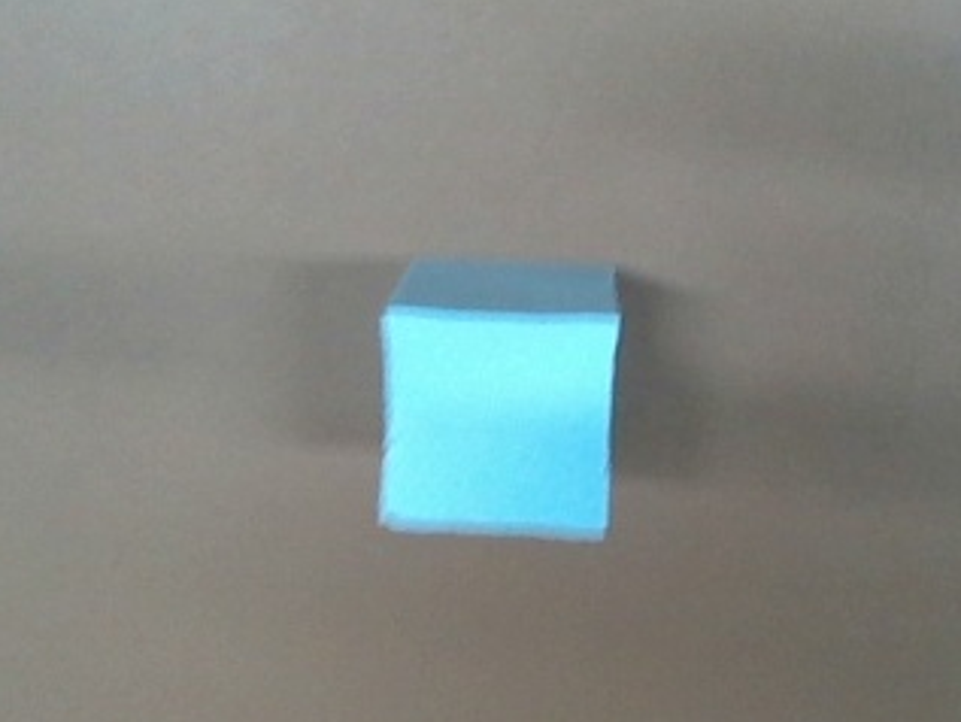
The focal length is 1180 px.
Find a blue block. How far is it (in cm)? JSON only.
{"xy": [498, 401], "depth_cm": 29.5}
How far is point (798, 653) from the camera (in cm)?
38.0
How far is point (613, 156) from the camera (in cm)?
33.3
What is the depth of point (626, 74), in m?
0.326
